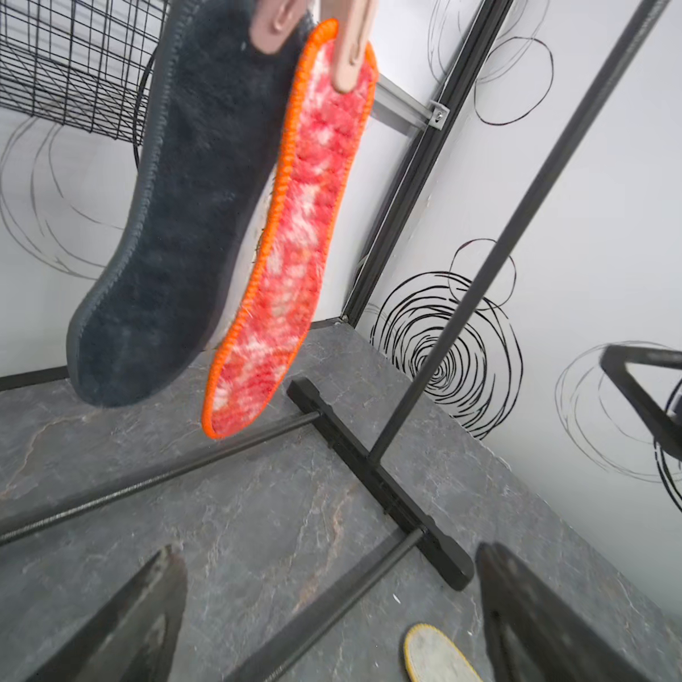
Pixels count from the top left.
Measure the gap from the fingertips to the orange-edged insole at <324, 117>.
6.3 inches
